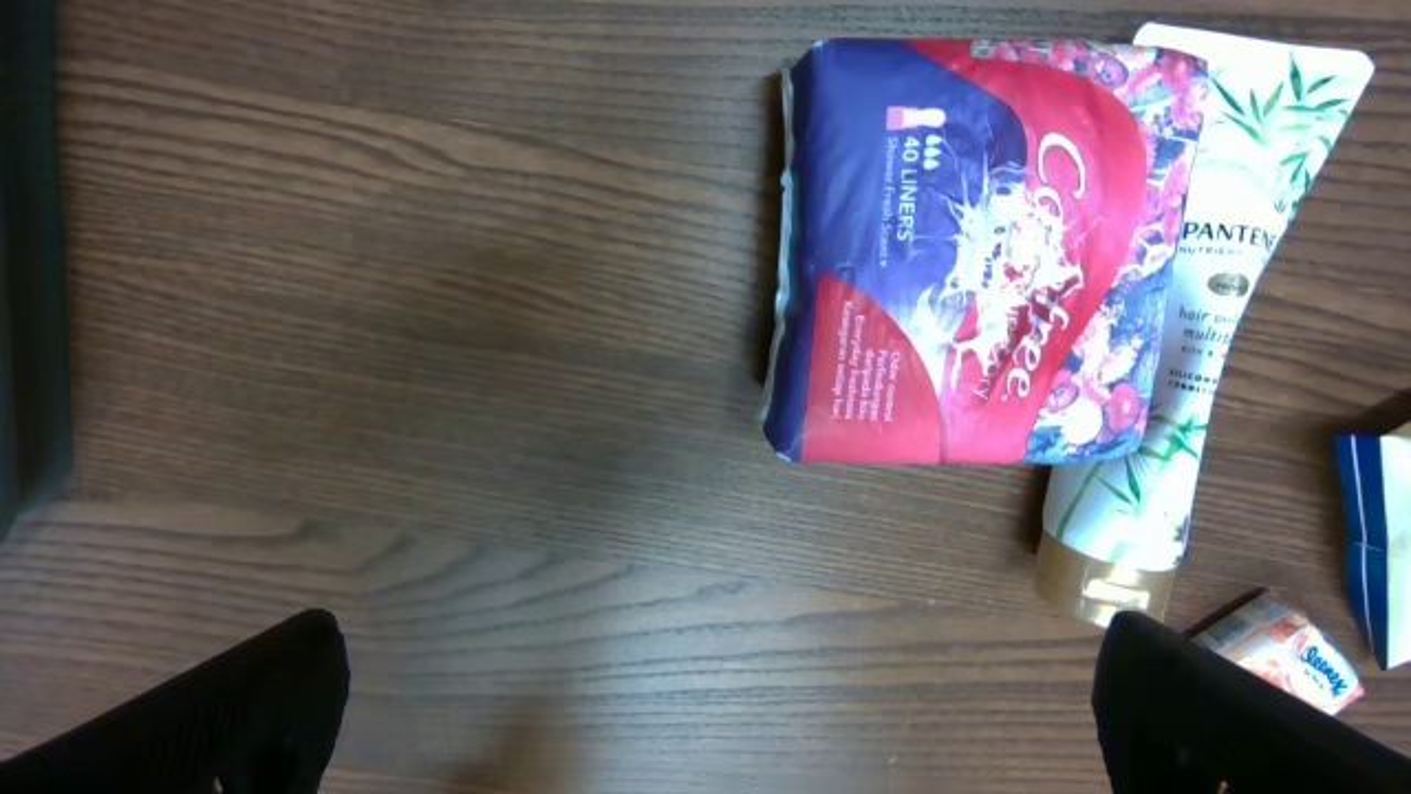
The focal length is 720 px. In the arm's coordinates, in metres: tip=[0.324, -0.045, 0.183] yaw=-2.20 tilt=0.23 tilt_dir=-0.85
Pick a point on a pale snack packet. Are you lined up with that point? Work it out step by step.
Pale snack packet: pixel (1266, 636)
Where the gripper would land: (680, 370)
Gap right in the image ≈ 0.249 m
Gap up in the image ≈ -0.111 m
Image right, in the arm's axes = (cos(yaw), sin(yaw)) = (cos(-2.20), sin(-2.20)) = (-0.589, -0.808)
Image up, in the arm's axes = (-sin(yaw), cos(yaw)) = (0.808, -0.589)
Move = gap right · image right + gap up · image up = 0.249 · (-0.589, -0.808) + (-0.111) · (0.808, -0.589) = (-0.236, -0.136) m
Goal = tip + move = (0.324, -0.045) + (-0.236, -0.136) = (0.088, -0.181) m
Length of the move = √((-0.236)² + (-0.136)²) = 0.272 m
Lined up (within 0.02 m)? 0.272 ≥ 0.02, so no
